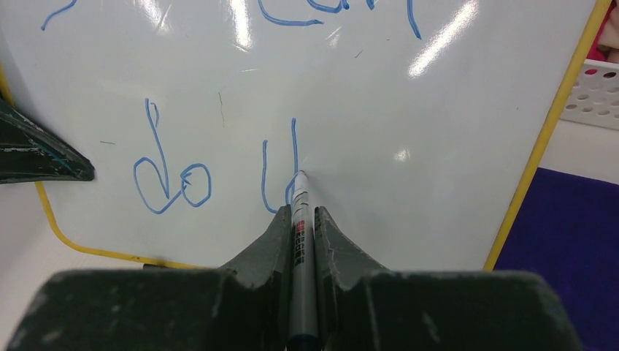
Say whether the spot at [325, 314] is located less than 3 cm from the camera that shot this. No
